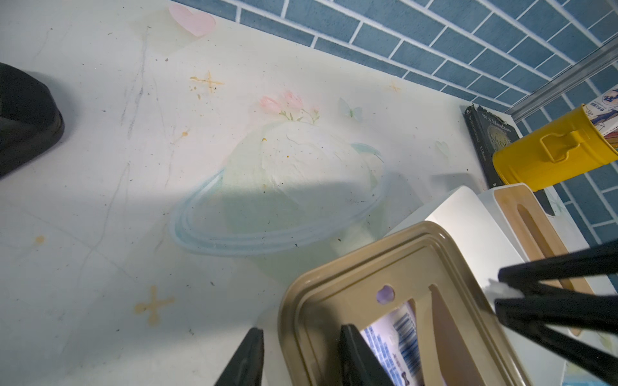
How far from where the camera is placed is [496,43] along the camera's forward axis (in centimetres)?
42.5

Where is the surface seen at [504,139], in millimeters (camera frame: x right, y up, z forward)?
(434, 135, 464)

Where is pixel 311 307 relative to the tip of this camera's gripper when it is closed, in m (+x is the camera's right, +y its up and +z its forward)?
(0.004, 0.012, -0.007)

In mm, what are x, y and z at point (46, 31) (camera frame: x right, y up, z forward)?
(-227, 148, 194)

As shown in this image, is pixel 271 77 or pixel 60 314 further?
pixel 271 77

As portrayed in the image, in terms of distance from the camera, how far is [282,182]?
0.230 meters

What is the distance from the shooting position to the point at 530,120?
59.7 cm

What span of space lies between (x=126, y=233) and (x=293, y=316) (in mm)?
150

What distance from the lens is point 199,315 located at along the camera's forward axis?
16.0cm

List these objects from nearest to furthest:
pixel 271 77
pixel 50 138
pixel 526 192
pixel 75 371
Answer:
pixel 75 371 → pixel 50 138 → pixel 271 77 → pixel 526 192

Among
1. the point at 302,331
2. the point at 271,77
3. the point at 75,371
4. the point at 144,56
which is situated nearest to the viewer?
the point at 302,331

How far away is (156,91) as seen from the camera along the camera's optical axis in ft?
0.700

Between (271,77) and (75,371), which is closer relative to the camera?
(75,371)

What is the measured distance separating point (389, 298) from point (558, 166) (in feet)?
1.428

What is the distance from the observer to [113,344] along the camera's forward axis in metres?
0.137

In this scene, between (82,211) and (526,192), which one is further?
(526,192)

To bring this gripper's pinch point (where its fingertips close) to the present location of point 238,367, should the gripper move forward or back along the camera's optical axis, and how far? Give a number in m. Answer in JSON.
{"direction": "back", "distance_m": 0.026}

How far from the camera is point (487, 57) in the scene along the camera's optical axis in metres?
0.452

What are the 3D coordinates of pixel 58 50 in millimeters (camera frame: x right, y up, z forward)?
(-214, 130, 192)

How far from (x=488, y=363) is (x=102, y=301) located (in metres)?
0.229

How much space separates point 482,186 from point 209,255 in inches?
18.31

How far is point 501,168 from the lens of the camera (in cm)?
39.0

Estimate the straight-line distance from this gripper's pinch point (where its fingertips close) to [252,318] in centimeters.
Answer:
9.3

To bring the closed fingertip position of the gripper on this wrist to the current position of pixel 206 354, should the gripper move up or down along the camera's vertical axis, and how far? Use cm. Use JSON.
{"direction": "down", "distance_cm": 4.7}

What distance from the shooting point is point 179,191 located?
0.187 meters

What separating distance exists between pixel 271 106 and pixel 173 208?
159 millimetres

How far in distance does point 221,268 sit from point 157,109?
0.156m
